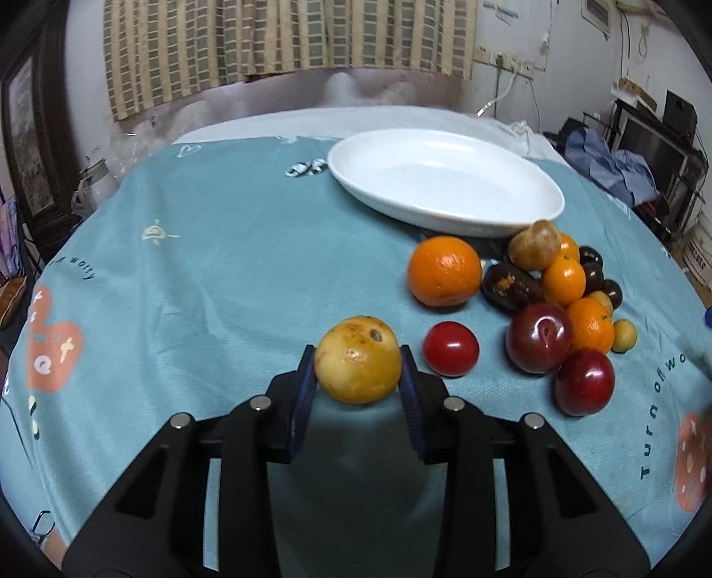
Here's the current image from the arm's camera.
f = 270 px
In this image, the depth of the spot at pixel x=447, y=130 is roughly 45.5 cm.
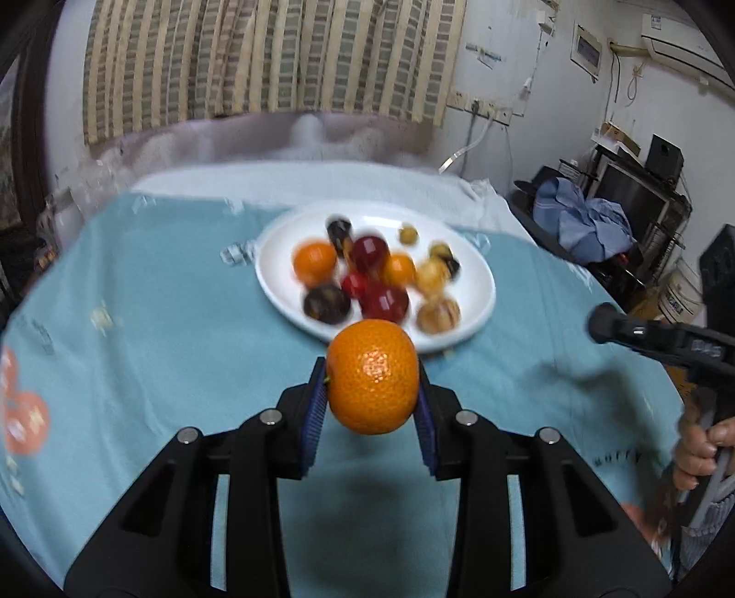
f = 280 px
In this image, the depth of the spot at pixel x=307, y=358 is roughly 22.3 cm.
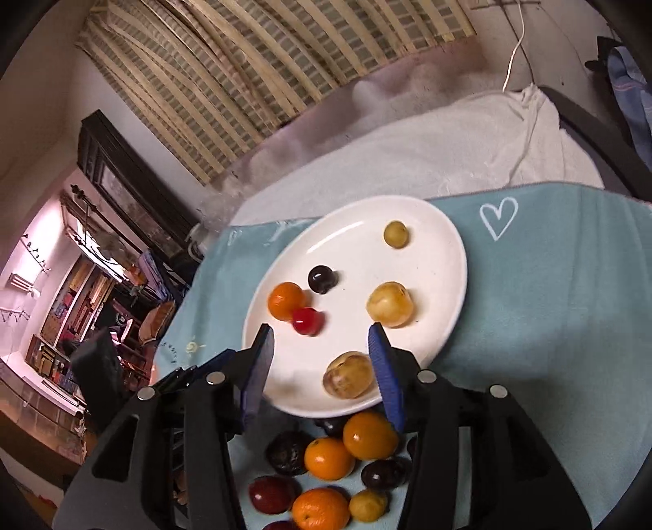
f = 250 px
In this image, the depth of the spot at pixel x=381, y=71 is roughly 69.9 cm.
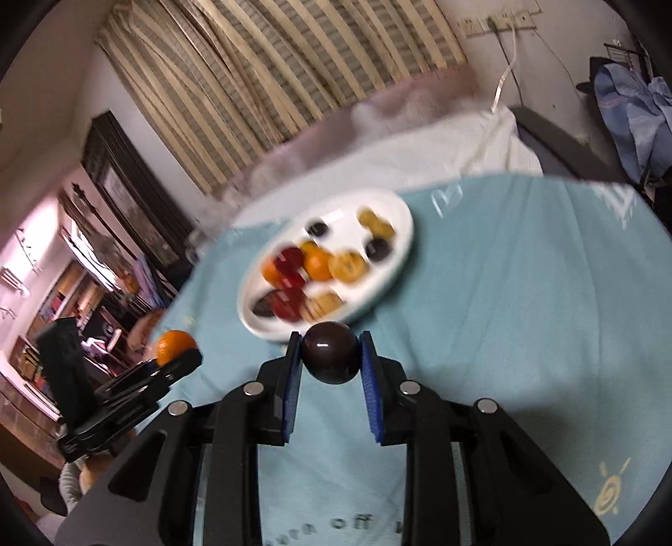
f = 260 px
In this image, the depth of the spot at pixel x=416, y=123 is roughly 89.9 cm.
